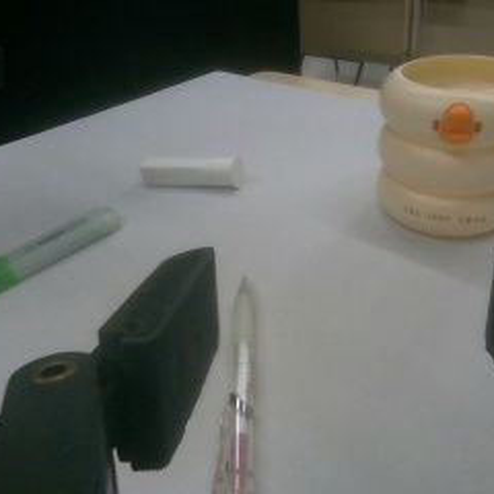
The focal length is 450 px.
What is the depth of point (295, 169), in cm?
40.5
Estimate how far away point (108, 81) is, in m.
0.641
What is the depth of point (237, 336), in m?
0.246
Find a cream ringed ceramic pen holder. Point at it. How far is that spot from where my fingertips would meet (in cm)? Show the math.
Where the fingertips would meet: at (347, 273), depth ≈ 11.2 cm
Cream ringed ceramic pen holder: at (462, 101), depth ≈ 25.2 cm
Forward = object depth - fingertip depth = 25.2 - 11.2 = 14.0 cm
Right of the fingertips ≈ 7.6 cm
Down from the fingertips ≈ -8.8 cm
Distance = sqrt(forward^2 + right^2 + down^2) = sqrt(14.0^2 + 7.6^2 + (-8.8)^2) = 18.2 cm
